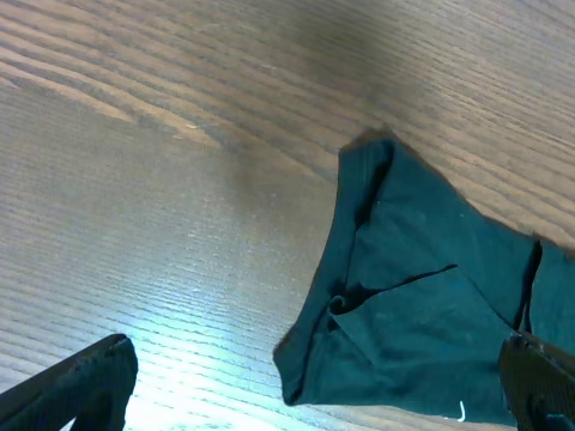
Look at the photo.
left or right for the dark garment at (429,275) right
Please estimate how far the dark garment at (429,275) lies ahead of the gripper tips along its pointing axis. [cm] 17.7 centimeters
